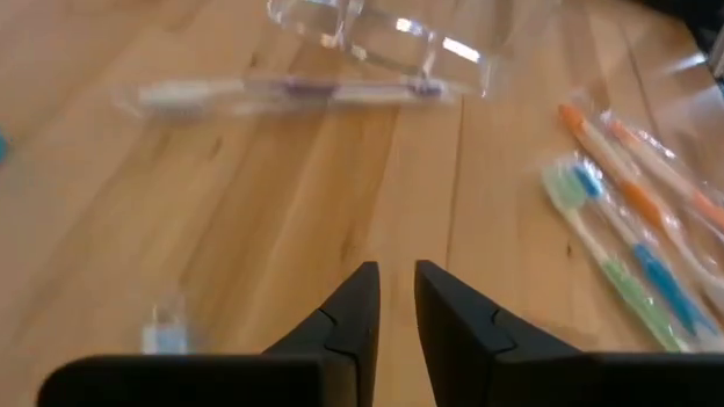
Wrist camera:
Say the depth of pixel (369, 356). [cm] 6.8 cm
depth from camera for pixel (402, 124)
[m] 0.248 m
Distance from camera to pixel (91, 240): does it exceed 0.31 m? nope
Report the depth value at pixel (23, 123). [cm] 18.9 cm
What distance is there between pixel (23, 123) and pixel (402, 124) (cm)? 20.5 cm
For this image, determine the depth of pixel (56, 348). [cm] 14.2 cm
